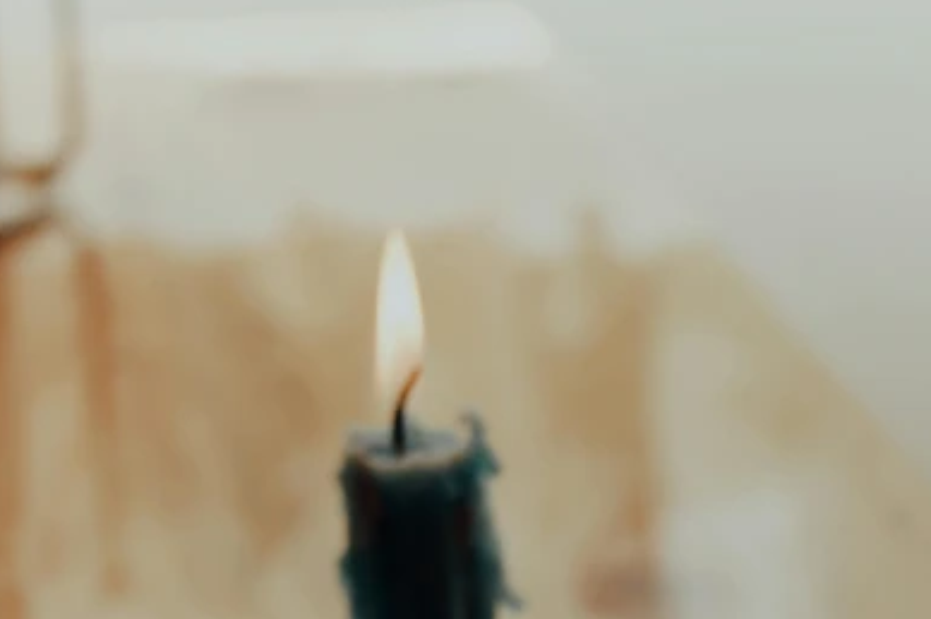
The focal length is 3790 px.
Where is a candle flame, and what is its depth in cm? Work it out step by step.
Pixel: (399, 327)
Edge pixels: (394, 421), (399, 233)
Span in the image = √((399 − 394)² + (421 − 233)²) = 188 px
True span ≈ 2.9 cm
Depth = focal length × true span ÷ span in the image = 3790 × 2.9 ÷ 188 = 58.5 cm
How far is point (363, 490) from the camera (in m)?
0.591
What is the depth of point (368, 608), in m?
0.597
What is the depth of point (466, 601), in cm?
59.7
